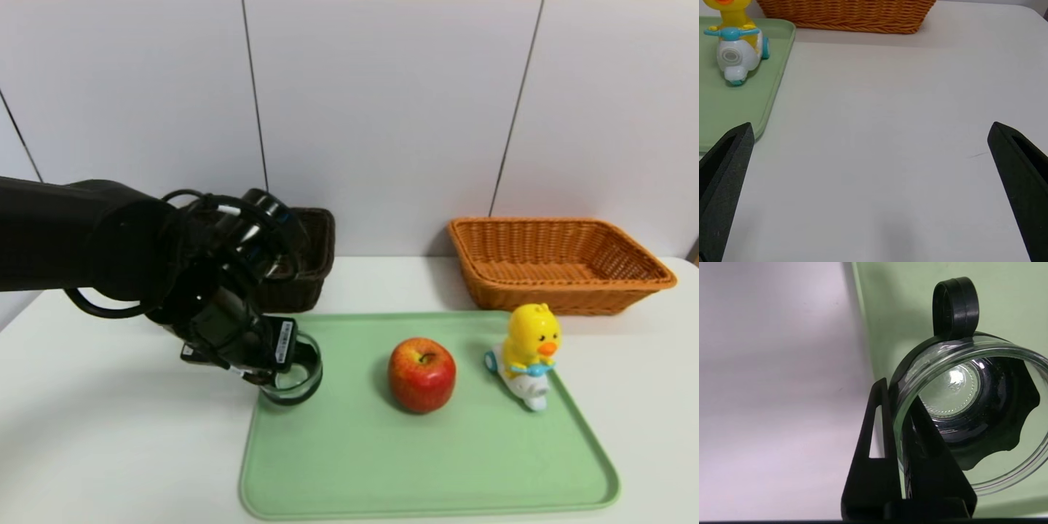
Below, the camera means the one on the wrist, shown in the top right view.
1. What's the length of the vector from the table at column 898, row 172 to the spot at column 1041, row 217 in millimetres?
I get 170 mm.
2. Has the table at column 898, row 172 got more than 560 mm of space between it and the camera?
no
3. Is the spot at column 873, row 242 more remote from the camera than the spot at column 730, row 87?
no
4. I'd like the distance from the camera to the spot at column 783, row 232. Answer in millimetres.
About 200 mm.
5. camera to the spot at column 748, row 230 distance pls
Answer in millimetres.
Approximately 198 mm.
